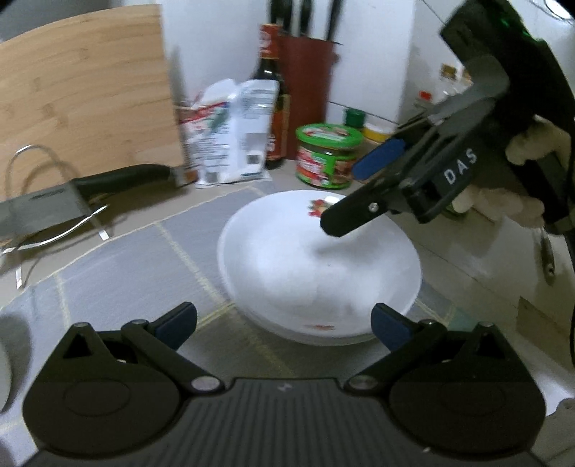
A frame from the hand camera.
Q1. The spot at pixel [435, 343] — depth (inches)? Don't use digits.
A1. three inches

Q2. How far off is the grey mat seen at [144, 273] from whoever took this picture (inches)? Don't use digits.
A2. ten inches

Q3. please estimate depth for the spot at pixel [193, 237]
Answer in inches. Don't use digits.
A3. twelve inches

Q4. The spot at pixel [417, 392] is how far from the camera (inches)? Don't use digits.
A4. two inches

